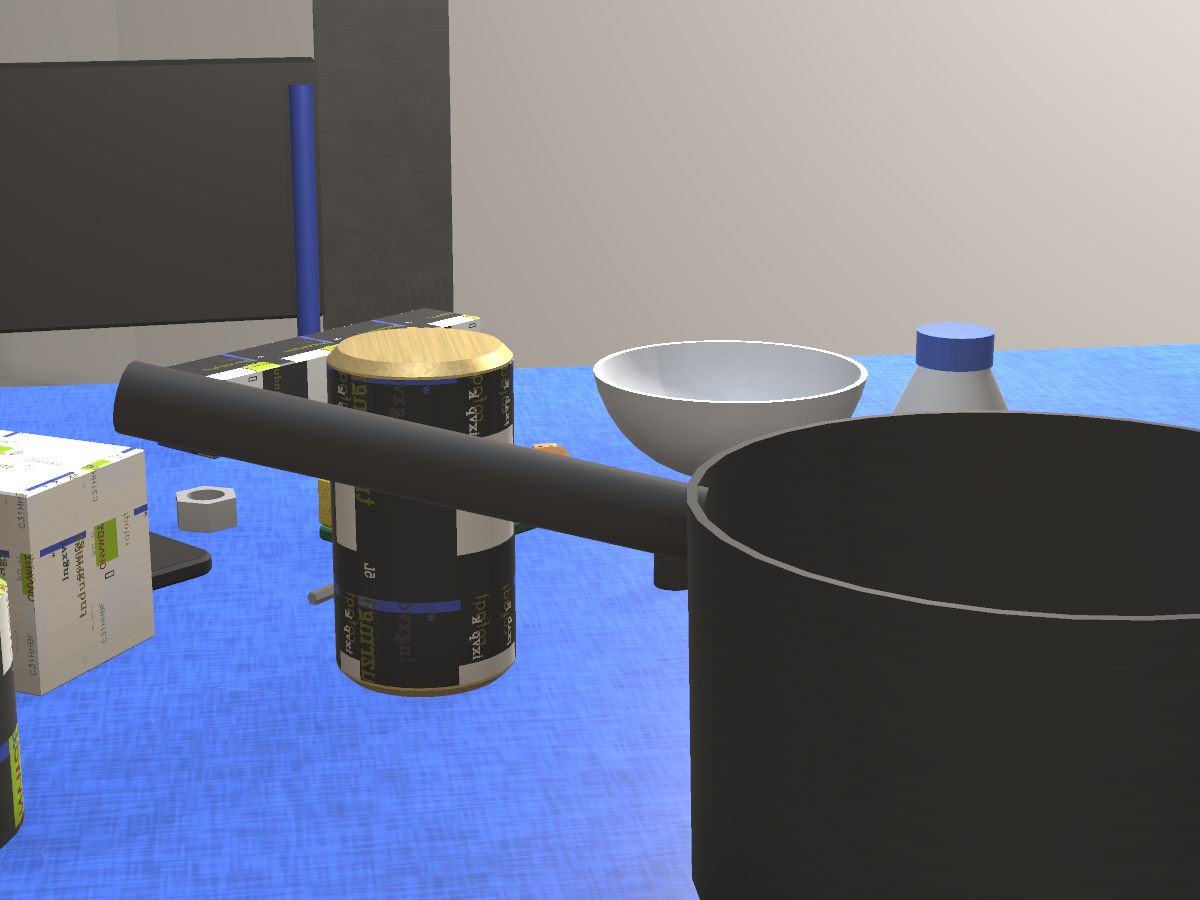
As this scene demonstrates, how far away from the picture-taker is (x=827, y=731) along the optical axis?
1.741ft

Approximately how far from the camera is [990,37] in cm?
332.0

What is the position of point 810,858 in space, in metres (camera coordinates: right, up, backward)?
(0.054, -0.105, -0.544)

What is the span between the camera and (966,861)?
0.519 m

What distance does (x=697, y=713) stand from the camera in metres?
0.589

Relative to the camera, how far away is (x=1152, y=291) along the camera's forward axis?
10.777 feet

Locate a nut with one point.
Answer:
(206, 509)

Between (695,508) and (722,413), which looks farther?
(722,413)

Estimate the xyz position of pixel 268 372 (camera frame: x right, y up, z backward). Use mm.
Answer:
(-169, 39, -1073)

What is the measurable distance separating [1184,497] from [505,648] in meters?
0.245

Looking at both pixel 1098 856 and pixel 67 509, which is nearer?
pixel 1098 856

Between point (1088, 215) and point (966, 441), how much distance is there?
2.725 metres

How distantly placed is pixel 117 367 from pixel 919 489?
389.3 centimetres

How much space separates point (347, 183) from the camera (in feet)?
12.184

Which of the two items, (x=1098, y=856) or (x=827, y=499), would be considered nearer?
(x=1098, y=856)

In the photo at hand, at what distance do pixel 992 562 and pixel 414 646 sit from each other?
203 millimetres

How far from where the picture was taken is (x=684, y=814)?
65.9cm

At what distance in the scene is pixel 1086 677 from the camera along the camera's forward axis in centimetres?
49.9
